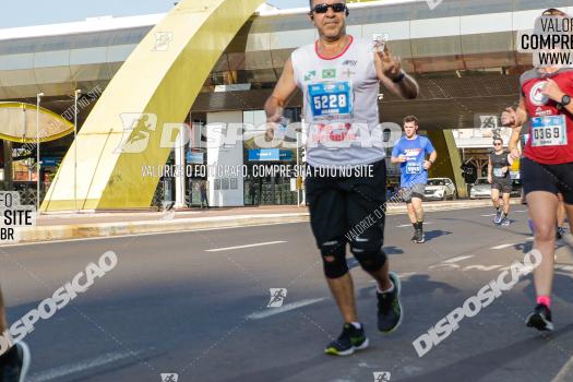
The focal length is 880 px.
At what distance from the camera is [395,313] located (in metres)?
5.45

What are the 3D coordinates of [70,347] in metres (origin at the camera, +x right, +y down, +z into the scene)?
(-1.24, 0.90, 5.04)

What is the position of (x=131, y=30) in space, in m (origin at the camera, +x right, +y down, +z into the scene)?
(-6.87, -7.13, 38.40)

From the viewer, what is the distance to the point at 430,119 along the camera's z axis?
51249mm

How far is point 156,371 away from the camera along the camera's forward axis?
4429 mm

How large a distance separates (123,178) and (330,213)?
78.2 ft

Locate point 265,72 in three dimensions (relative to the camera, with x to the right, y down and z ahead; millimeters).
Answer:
(-920, -5257, 38647)

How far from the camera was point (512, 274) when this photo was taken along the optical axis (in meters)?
8.89

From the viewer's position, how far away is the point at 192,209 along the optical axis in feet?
122

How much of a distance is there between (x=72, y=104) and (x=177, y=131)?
15.7 m

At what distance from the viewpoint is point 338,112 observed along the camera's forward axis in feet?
15.9

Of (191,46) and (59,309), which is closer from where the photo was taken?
(59,309)

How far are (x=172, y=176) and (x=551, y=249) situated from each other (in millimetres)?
34563

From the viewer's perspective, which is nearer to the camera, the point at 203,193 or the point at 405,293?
the point at 405,293

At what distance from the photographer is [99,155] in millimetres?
27920

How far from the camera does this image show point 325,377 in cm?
430

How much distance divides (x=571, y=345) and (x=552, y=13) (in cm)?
216

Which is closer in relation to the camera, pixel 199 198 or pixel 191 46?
pixel 191 46

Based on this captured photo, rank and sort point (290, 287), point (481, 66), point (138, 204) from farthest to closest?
point (481, 66) > point (138, 204) > point (290, 287)

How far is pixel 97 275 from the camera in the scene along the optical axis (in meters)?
8.83

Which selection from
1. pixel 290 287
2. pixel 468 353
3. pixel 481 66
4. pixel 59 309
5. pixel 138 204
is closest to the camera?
pixel 468 353

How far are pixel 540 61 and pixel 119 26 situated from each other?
3660 cm

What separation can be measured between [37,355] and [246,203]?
36.4 m
